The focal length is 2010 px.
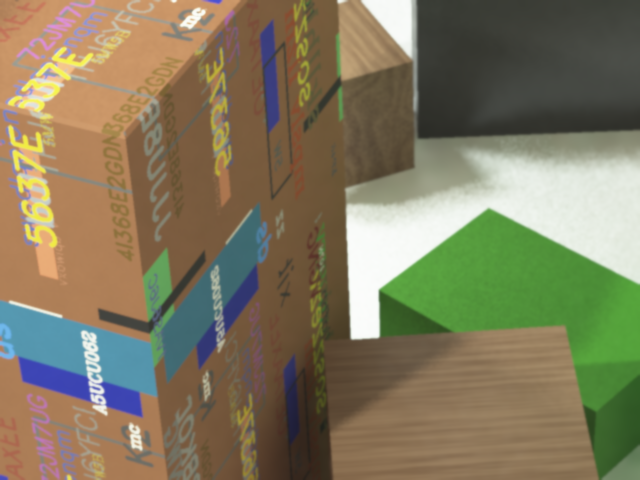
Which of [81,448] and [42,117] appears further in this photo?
[81,448]

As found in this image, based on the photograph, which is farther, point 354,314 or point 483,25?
point 483,25

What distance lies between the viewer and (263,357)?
0.459 meters

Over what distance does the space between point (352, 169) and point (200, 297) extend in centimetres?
21.2

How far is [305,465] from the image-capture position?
19.79 inches

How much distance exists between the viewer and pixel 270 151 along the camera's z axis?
17.08 inches

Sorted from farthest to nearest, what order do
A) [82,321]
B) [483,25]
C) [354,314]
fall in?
[483,25] > [354,314] > [82,321]

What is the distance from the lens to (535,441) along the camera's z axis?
0.455 m

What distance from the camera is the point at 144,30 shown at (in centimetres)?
39.6

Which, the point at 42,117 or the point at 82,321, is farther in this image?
the point at 82,321

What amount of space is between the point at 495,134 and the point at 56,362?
0.261 metres

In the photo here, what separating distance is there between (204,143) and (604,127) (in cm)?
26.9

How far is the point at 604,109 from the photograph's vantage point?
64.0 cm

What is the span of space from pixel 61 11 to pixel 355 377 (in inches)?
4.79

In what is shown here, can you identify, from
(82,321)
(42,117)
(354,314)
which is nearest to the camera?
(42,117)

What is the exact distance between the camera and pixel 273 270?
45.2cm

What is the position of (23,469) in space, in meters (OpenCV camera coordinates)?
(-0.065, 0.051, 0.444)

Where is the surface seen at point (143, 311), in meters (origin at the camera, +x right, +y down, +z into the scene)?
(-0.035, 0.014, 0.395)

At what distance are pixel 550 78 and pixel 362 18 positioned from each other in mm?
62

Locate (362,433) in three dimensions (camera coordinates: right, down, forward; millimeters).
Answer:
(10, 44, 459)

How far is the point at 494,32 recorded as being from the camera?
0.621 meters

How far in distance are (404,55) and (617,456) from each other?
5.91 inches

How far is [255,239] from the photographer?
438mm
